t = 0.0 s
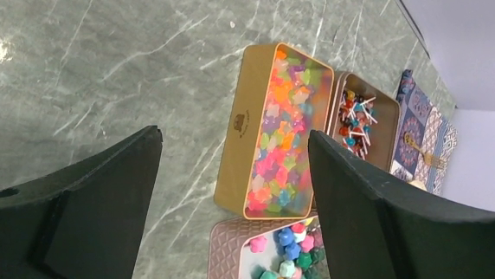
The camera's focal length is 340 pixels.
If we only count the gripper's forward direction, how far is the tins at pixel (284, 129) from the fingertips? around 16 cm
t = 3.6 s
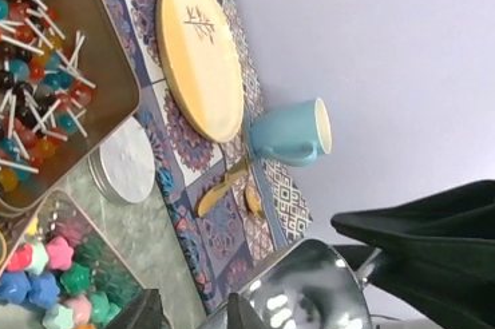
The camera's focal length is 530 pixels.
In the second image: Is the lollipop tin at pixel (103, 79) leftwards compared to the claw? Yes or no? yes
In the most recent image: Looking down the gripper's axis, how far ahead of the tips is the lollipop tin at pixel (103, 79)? around 28 cm
